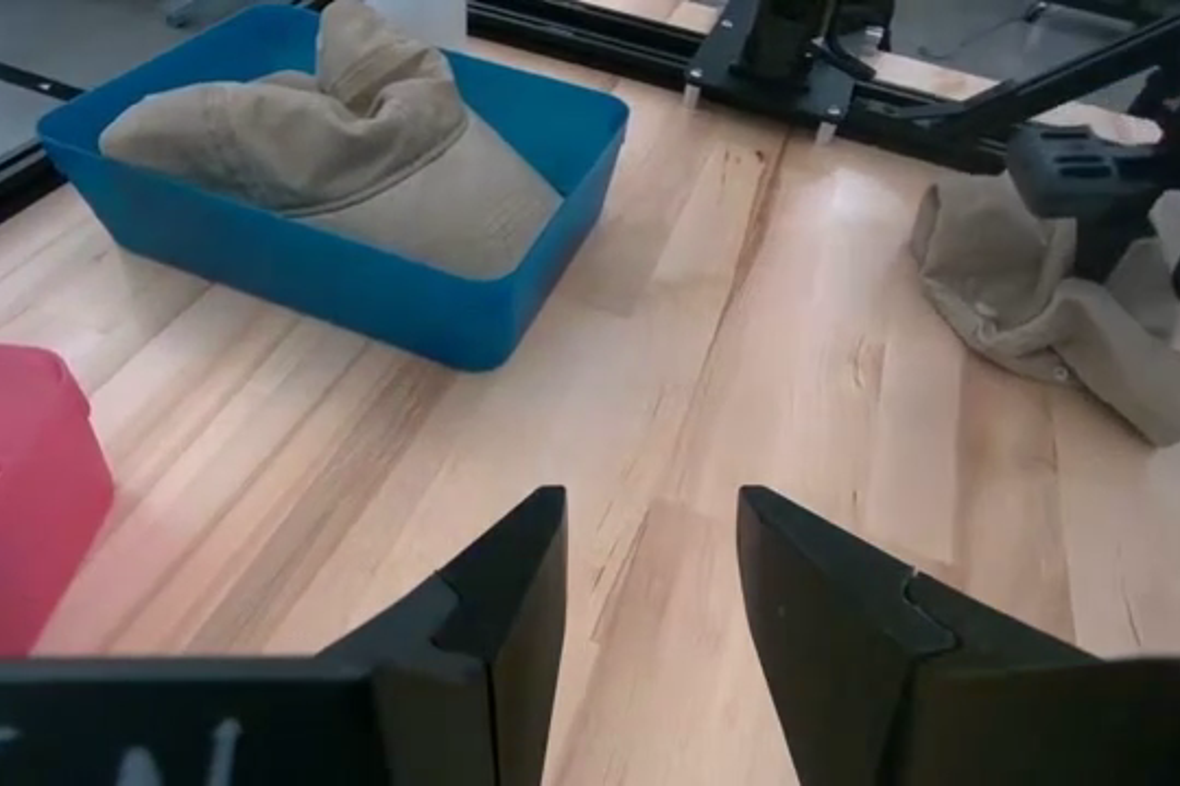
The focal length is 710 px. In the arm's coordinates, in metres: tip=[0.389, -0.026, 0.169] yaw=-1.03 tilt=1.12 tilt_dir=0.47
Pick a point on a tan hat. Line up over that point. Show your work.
Tan hat: at (1045, 317)
Where the gripper would land: below the image
Error right in the image ≈ 0.249 m
Error up in the image ≈ 0.230 m
Image right, in the arm's axes = (cos(yaw), sin(yaw)) = (cos(-1.03), sin(-1.03)) = (0.515, -0.857)
Image up, in the arm's axes = (-sin(yaw), cos(yaw)) = (0.857, 0.515)
Move = error right * image right + error up * image up = 0.249 * (0.515, -0.857) + 0.230 * (0.857, 0.515) = (0.325, -0.095) m
Target = tip + move = (0.389, -0.026) + (0.325, -0.095) = (0.714, -0.121) m
Distance to move = sqrt(0.325^2 + (-0.095)^2) = 0.339 m
Lined up to begin with (within 0.02 m)? 0.339 >= 0.02, so no
